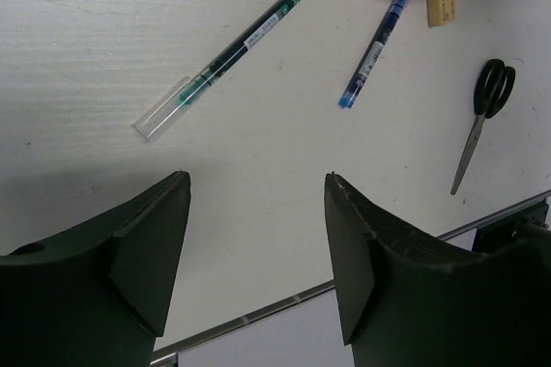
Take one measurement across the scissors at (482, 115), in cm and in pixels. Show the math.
Physical size ≈ 15.3 cm
Opposite edges: (451, 193), (503, 63)
Apparent size = √((503 - 451)² + (193 - 63)²) = 140 px
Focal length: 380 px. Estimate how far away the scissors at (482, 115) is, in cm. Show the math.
Distance from the camera = focal length × physical size / apparent size = 380 × 15.3 / 140 = 41.5 cm
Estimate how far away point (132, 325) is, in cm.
9.0
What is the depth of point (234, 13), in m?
0.236
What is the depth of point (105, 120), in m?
0.211
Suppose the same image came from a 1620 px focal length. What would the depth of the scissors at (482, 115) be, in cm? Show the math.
Distance from the camera = focal length × physical size / apparent size = 1620 × 15.3 / 140 = 177.0 cm
